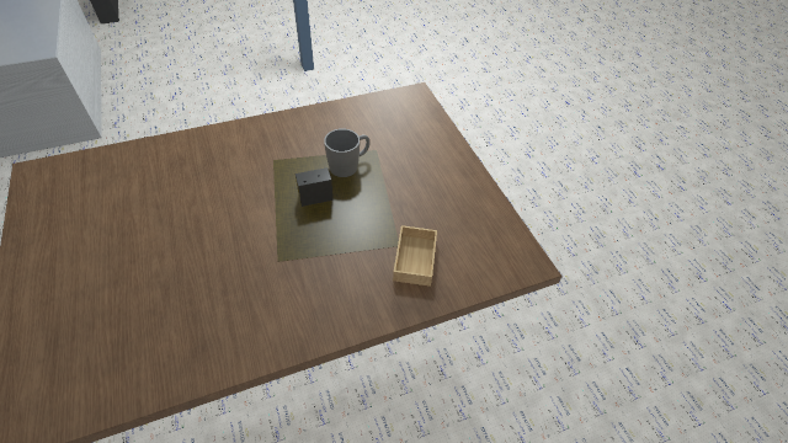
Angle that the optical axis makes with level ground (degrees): 51°
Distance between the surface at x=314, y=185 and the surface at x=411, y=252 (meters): 0.25 metres
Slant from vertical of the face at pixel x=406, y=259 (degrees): 90°
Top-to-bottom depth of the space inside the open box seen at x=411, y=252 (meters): 0.03 metres
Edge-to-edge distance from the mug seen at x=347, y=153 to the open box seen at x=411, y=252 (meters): 0.20 metres
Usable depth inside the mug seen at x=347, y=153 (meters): 0.08 metres
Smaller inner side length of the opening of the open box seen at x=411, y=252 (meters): 0.07 metres
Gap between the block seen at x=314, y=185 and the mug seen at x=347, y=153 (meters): 0.03 metres
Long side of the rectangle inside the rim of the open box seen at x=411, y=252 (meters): 0.11 metres
